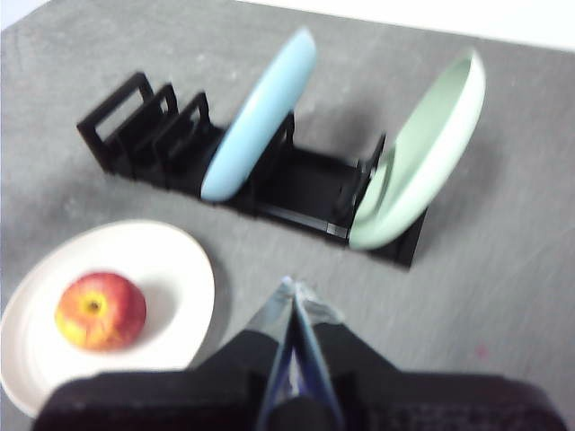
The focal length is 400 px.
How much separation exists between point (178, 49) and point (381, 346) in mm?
594

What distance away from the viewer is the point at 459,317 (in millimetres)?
380

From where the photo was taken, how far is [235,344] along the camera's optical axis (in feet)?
0.29

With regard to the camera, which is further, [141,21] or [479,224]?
[141,21]

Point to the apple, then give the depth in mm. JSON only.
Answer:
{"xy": [100, 310], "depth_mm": 336}

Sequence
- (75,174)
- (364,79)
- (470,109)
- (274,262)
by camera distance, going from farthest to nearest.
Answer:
1. (364,79)
2. (75,174)
3. (274,262)
4. (470,109)

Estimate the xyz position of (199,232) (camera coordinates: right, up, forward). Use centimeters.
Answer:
(-10.9, -2.0, 46.3)

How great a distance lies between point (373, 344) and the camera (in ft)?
1.22

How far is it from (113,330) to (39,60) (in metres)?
0.60

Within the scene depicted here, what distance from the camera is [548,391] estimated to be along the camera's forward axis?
0.34 metres

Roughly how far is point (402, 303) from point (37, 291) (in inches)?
14.13

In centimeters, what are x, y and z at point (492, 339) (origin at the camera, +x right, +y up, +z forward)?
(17.8, -11.3, 36.5)

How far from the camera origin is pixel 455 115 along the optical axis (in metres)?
0.28

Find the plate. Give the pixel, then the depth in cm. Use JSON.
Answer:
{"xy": [171, 269], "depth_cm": 42.4}

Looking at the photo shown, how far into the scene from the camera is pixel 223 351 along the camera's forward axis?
0.09 m

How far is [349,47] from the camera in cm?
67.5

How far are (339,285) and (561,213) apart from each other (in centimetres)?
25.8

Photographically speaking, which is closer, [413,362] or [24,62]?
[413,362]

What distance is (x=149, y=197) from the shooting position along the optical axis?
49.8 cm
